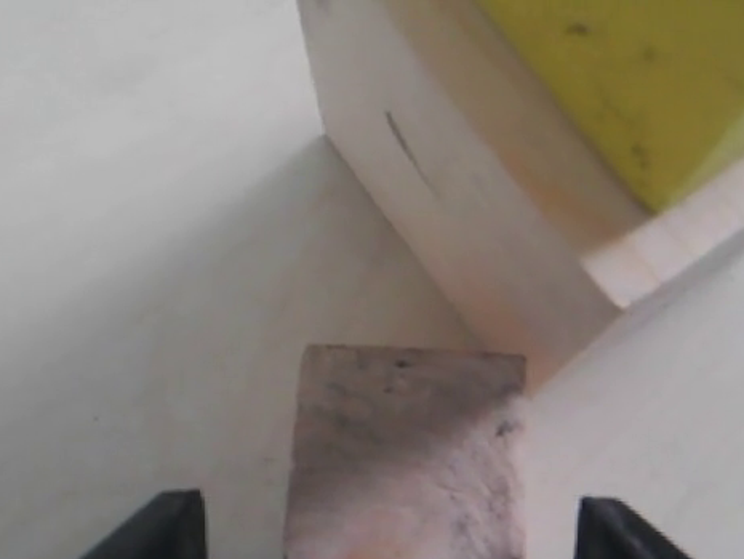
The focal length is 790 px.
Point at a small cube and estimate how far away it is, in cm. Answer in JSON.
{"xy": [404, 482], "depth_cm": 13.0}
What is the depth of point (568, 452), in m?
0.170
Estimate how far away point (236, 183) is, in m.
0.185
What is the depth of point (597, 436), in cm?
17.1
